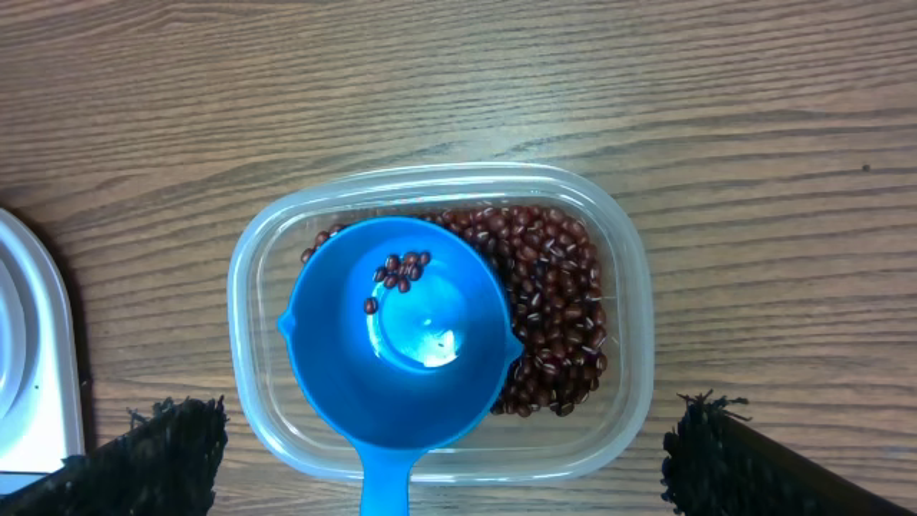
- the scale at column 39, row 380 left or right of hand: Left
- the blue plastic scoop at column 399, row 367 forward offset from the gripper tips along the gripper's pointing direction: 11 centimeters
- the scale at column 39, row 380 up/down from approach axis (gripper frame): 10 centimeters down
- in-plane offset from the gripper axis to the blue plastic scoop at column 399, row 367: 3 centimeters to the left and 7 centimeters down
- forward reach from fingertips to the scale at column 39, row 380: 13 centimeters
